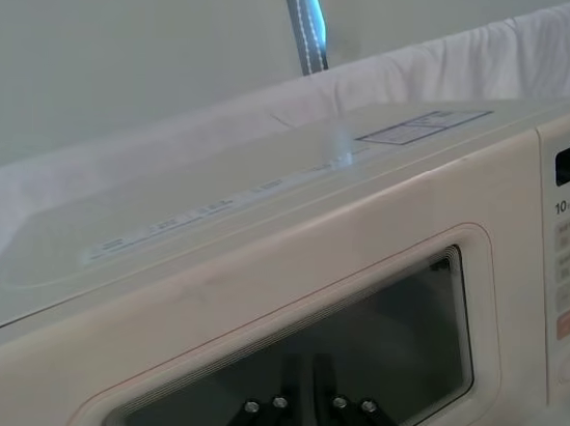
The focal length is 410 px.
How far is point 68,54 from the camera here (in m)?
0.68

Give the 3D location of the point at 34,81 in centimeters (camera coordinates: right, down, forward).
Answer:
(-40.9, -21.6, 66.8)

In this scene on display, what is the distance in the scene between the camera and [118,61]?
70.8 cm

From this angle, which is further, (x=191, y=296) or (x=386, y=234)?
(x=386, y=234)

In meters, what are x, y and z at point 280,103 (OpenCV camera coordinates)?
(-0.006, -0.151, 0.569)

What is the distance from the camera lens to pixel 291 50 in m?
0.81

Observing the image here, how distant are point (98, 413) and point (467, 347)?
0.24 m

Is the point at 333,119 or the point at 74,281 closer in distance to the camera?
the point at 74,281

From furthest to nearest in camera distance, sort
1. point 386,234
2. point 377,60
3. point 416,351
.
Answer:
point 377,60, point 416,351, point 386,234

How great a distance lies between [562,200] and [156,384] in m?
0.29

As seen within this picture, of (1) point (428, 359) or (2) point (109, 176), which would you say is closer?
(1) point (428, 359)

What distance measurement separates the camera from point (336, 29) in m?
0.85

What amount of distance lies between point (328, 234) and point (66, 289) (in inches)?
5.23

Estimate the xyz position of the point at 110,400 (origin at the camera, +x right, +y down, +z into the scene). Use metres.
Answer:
(-0.079, 0.085, 0.182)

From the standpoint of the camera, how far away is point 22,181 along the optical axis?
0.47 metres

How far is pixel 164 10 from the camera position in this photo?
71.6 centimetres

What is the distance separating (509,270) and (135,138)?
17.04 inches

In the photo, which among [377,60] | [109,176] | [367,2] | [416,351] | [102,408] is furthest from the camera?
[367,2]

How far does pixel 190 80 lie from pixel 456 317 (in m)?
0.64

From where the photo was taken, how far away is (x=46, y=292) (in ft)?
0.66

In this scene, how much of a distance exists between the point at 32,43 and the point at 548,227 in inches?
29.59

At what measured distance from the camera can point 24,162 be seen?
19.18 inches

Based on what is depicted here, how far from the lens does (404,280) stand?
0.25 meters
